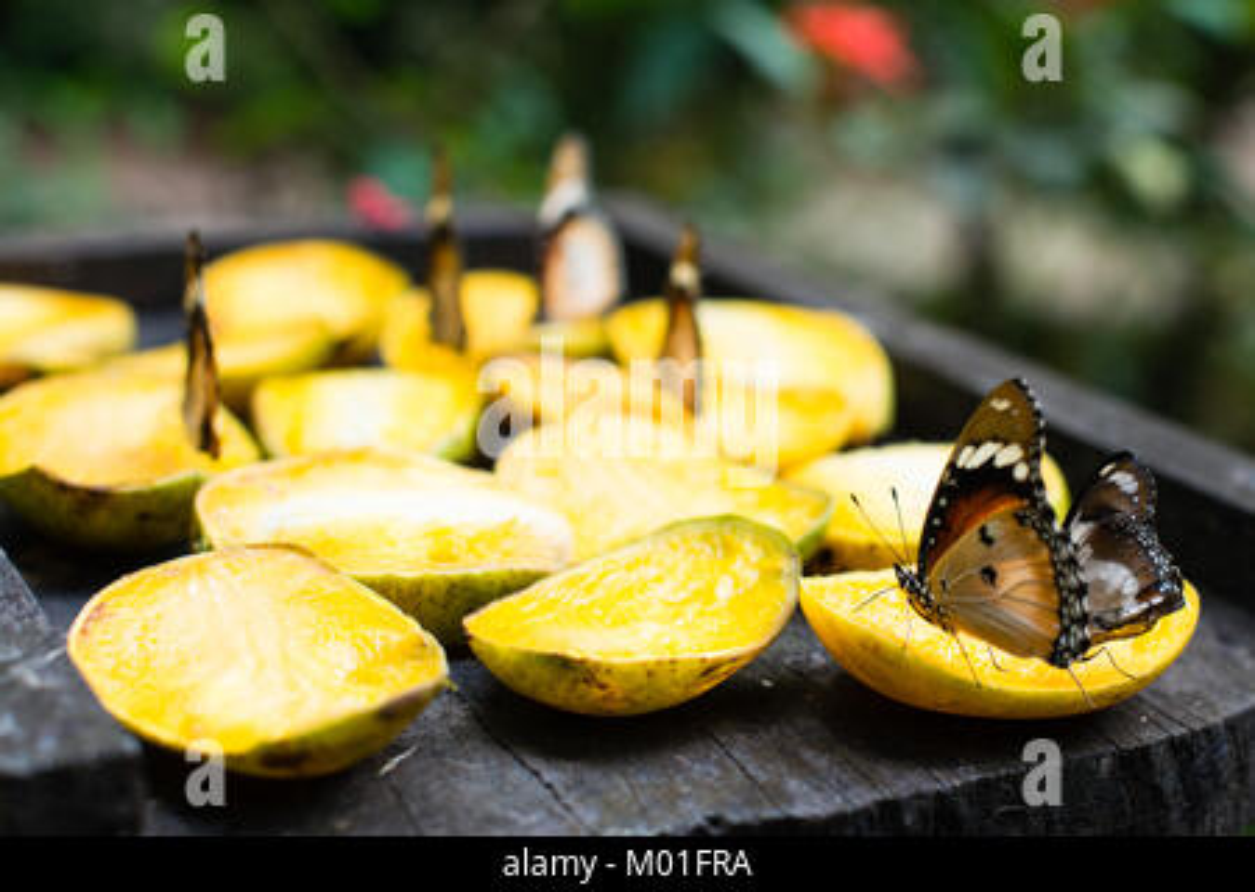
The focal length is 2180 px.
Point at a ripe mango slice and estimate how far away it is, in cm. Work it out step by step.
Position in the image: (994, 667)
Edges: (815, 634), (1158, 675)
Size in the image = sqrt((1158 - 815)**2 + (675 - 634)**2) = 345 px
Actual size ~ 9.0 cm
Depth = focal length * actual size / size in the image = 2180 * 9.0 / 345 = 56.9 cm
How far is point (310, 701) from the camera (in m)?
0.53
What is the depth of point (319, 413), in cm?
70.1
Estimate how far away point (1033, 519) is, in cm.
54.4
